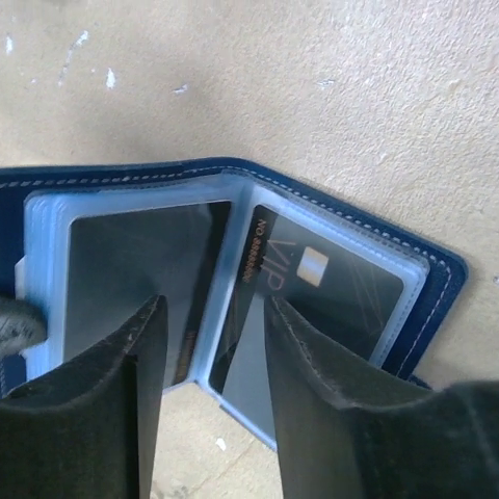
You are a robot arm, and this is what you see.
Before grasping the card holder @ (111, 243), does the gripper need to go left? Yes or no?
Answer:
yes
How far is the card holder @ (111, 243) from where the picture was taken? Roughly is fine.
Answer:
13 centimetres
